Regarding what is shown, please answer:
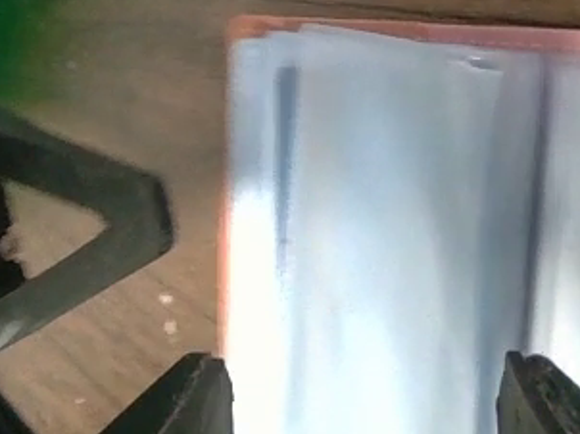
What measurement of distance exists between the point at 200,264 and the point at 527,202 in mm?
112

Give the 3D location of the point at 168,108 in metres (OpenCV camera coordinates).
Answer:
(-0.034, -0.031, 0.213)

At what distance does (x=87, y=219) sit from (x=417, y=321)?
162 millimetres

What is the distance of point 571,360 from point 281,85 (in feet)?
0.251

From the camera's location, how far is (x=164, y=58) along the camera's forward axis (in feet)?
0.694

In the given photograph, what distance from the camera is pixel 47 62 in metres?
0.278

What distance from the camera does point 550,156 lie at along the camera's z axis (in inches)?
4.40

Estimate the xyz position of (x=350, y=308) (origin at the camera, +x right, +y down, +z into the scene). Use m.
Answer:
(0.012, 0.017, 0.145)

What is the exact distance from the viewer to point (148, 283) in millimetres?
232

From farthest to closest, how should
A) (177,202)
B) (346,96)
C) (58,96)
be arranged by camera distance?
1. (58,96)
2. (177,202)
3. (346,96)

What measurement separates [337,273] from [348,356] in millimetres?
16

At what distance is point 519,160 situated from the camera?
11.5 cm

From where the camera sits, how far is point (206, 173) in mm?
201

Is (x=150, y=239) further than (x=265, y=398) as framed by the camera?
No

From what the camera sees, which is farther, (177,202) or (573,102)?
(177,202)

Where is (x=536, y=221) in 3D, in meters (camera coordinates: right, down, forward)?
(0.039, 0.001, 0.115)

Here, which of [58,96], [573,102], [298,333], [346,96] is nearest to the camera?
[573,102]

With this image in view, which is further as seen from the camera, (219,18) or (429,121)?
(219,18)

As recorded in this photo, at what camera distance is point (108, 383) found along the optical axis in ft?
0.864

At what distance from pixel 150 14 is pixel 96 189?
8.5 cm

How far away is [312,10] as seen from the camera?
16.0 cm

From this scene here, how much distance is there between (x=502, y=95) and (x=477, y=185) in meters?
0.015

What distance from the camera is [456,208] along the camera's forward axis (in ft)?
0.399
